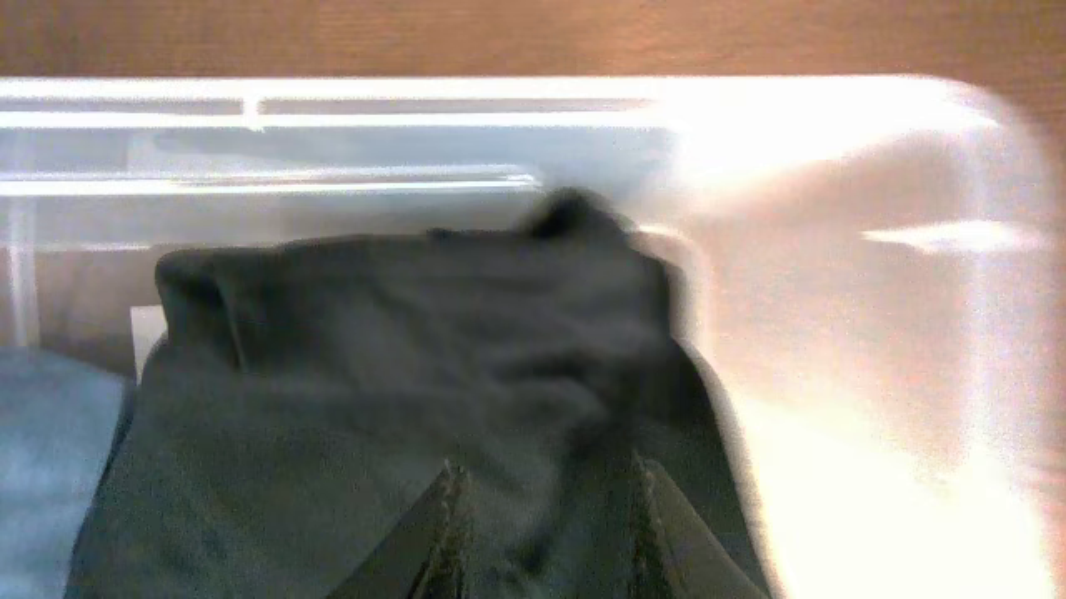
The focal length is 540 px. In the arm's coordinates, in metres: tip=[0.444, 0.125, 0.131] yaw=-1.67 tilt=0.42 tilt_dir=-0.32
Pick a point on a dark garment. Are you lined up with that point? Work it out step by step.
Dark garment: pixel (368, 358)
Where the gripper would land: (505, 403)
Error right in the picture ≈ -0.043 m
Error up in the picture ≈ 0.015 m
Picture right, in the arm's axes = (cos(yaw), sin(yaw)) = (cos(-1.67), sin(-1.67)) = (-0.099, -0.995)
Picture up, in the arm's axes = (-sin(yaw), cos(yaw)) = (0.995, -0.099)
Move = error right · picture right + error up · picture up = -0.043 · (-0.099, -0.995) + 0.015 · (0.995, -0.099) = (0.019, 0.041) m
Target = tip + move = (0.444, 0.125) + (0.019, 0.041) = (0.463, 0.166) m
Distance to move = √(0.019² + 0.041²) = 0.045 m
Lined up (within 0.02 m)? 0.045 ≥ 0.02, so no
